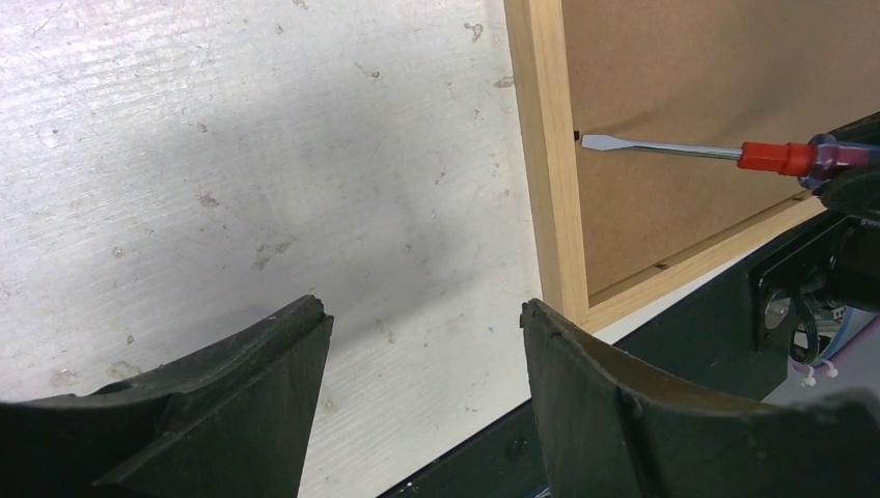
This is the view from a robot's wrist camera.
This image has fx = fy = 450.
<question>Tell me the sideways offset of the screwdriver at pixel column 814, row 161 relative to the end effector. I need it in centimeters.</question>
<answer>Should be 14.9cm right.</answer>
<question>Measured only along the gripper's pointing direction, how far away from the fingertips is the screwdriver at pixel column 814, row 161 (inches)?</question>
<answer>2.2in more.</answer>
